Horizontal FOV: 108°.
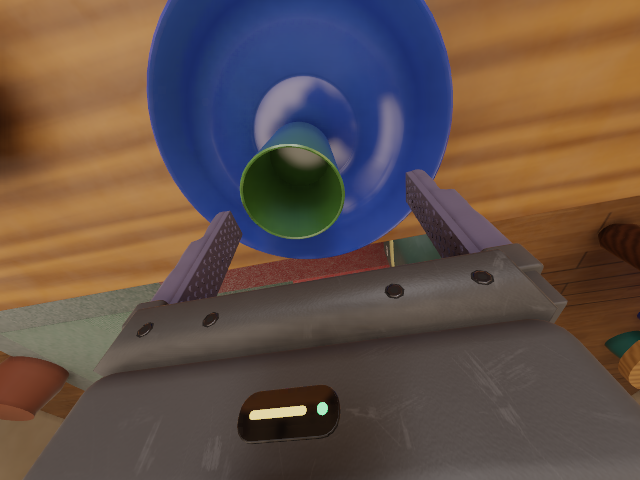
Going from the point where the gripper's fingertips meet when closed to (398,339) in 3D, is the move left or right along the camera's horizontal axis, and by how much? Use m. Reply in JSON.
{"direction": "right", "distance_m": 0.018}

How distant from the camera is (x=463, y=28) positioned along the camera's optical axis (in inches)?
7.09

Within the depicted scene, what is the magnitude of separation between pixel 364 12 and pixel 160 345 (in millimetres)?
213

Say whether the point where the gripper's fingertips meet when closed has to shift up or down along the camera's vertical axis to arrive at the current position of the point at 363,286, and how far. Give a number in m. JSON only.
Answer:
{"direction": "down", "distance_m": 0.034}

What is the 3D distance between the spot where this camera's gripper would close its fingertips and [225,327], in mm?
102

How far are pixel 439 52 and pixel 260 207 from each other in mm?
155

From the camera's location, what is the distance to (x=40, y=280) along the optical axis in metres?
0.342

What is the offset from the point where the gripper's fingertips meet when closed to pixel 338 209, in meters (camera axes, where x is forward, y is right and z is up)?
(0.015, 0.015, -0.001)

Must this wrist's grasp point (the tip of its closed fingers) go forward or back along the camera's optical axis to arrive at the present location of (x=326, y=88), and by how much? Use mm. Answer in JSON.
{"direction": "forward", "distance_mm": 46}

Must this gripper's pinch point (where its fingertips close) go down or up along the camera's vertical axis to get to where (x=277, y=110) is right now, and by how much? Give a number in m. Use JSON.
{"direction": "up", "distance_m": 0.091}

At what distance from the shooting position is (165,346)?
2.43 inches

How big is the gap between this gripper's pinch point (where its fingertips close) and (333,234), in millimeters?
106

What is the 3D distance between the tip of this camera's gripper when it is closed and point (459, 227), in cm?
8.4

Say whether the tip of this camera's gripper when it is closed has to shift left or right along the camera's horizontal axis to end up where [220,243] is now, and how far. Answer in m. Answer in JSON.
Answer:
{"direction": "left", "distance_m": 0.055}

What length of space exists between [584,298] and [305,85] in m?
2.289

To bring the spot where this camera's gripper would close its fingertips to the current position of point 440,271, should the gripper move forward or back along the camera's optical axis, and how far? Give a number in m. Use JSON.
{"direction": "back", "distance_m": 0.091}

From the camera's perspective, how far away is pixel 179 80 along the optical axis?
0.167m

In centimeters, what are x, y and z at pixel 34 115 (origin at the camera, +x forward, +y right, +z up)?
(21.3, -25.8, 11.2)

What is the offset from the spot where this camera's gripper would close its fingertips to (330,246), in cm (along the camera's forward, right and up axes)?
(9.8, 1.3, -2.9)

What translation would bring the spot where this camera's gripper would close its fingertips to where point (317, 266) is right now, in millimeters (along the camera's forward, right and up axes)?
(1169, -12, -171)
